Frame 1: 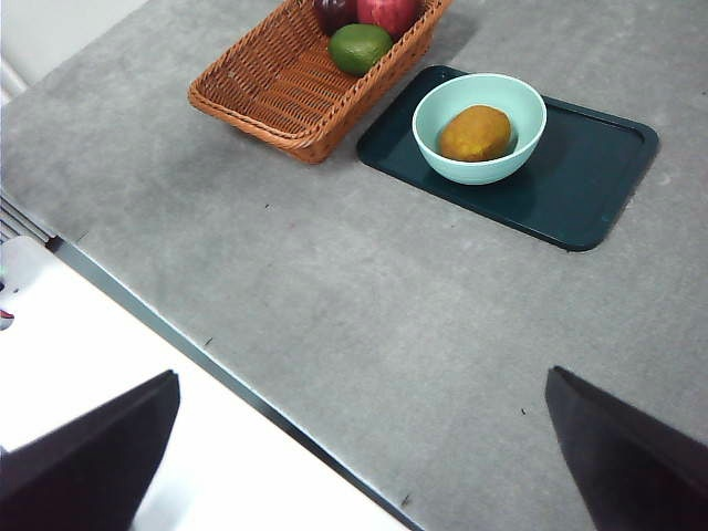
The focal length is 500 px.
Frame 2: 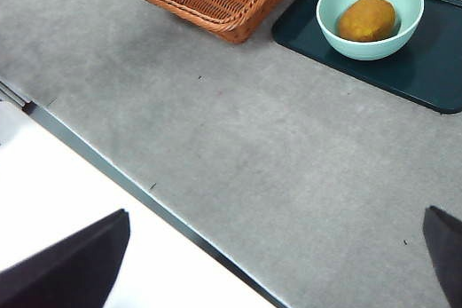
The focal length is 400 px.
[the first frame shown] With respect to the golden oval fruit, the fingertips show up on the left side of the frame.
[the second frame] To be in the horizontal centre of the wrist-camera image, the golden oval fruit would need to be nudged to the left.
